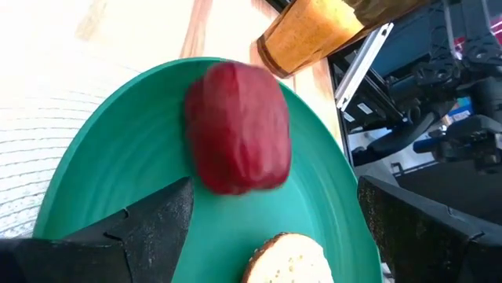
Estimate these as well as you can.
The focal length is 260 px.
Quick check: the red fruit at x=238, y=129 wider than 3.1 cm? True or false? true
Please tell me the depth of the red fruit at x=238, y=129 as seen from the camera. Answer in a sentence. The red fruit at x=238, y=129 appears at a camera distance of 0.133 m.
